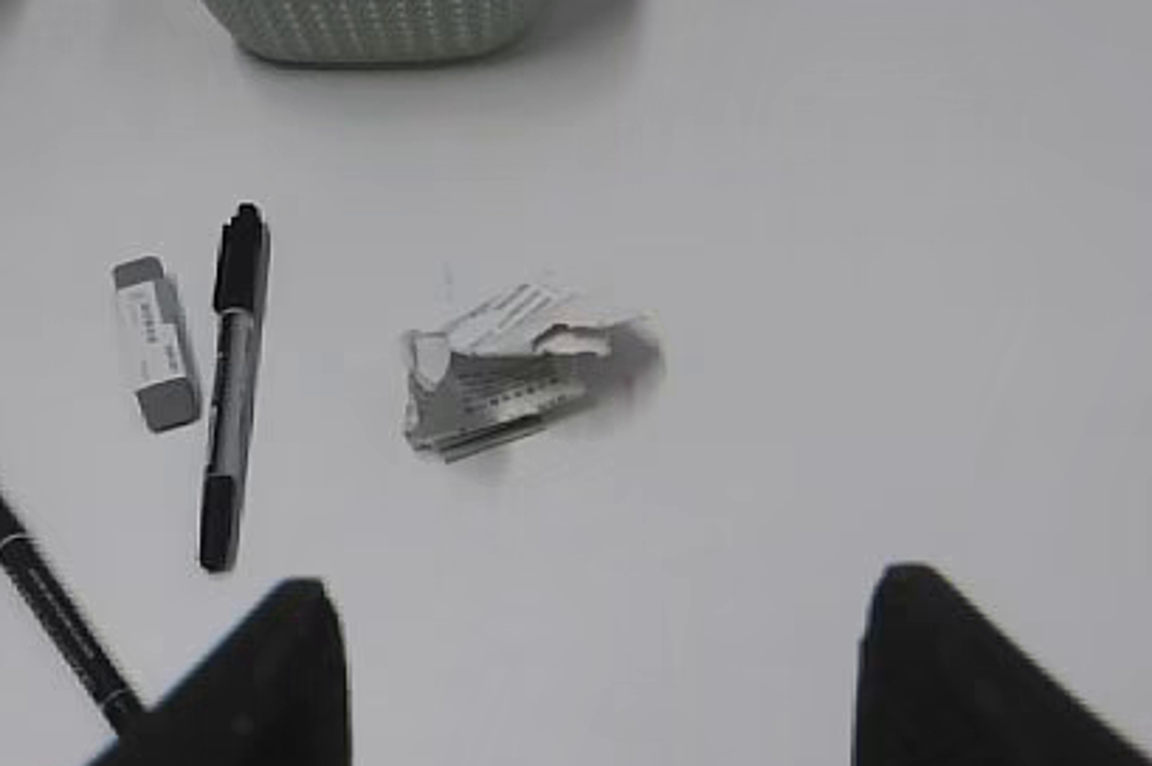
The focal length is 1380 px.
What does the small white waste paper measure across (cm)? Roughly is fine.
4
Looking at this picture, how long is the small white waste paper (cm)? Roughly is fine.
7
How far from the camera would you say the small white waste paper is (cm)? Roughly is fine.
41
